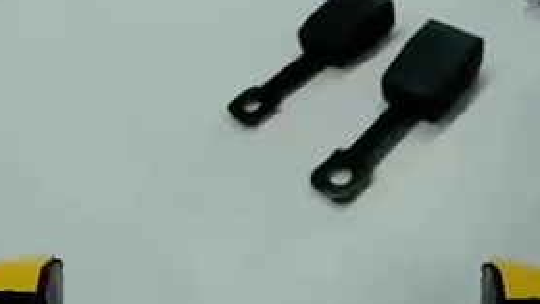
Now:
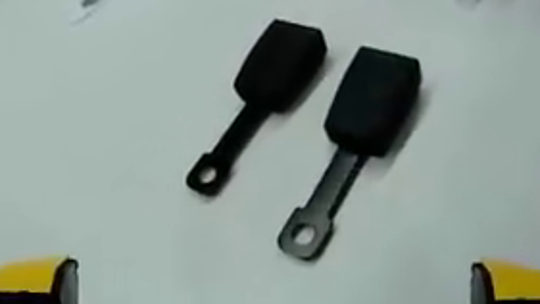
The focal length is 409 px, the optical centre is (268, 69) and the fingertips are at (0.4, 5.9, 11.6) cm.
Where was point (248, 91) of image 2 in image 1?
[310, 40]
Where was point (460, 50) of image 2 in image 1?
[522, 53]
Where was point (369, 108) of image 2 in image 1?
[429, 73]
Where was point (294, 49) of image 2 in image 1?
[364, 12]
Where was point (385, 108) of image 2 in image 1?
[443, 77]
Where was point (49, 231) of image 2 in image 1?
[69, 149]
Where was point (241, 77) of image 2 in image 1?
[305, 27]
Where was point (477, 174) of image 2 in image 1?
[526, 157]
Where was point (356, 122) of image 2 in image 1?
[414, 82]
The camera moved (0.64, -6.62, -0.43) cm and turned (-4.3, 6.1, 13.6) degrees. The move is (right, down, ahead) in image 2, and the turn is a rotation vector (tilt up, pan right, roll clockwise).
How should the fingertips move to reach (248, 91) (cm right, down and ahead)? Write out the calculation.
In image 1: (310, 40)
Lens distortion: small
With the camera's turn undone = (310, 40) rotated by (4.3, -6.1, -13.6) degrees = (255, 5)
Parallax in y = 5 - 91 = -86 px
Pixels from centre = 5 - 69 = -64 px
Depth = (focal length * move down - pixels from centre * move ahead) / parallax = (409 * (-6.62) - (-64) * (-0.43)) / (-86) = (-2707.58 - 27.52) / (-86) = -2735.1 / (-86) = 31.8 cm
Right of the camera = (x - centre x) * depth / focal length = (248 - 268) * 31.8 / 409 = -1.6 cm
Down from the camera = (y - centre y) * depth / focal length = (91 - 69) * 31.8 / 409 = 1.7 cm
From the fingertips = (right, down, depth) - fingertips = (-1.6, 1.7, 31.8) - (0.4, 5.9, 11.6) = (-2.0, -4.2, 20.2) cm
Would the fingertips close on that exact spot? no
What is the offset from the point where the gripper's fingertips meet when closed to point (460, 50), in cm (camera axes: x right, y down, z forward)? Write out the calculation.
In image 1: (522, 53)
Lens distortion: too large to triangulate
Depth ~ 30.7 cm
Right of the camera ~ 15.6 cm
Down from the camera ~ -1.5 cm
From the fingertips = (right, down, depth) - fingertips = (15.6, -1.5, 30.7) - (0.4, 5.9, 11.6) = (15.2, -7.4, 19.1) cm
Would the fingertips close on that exact spot? no
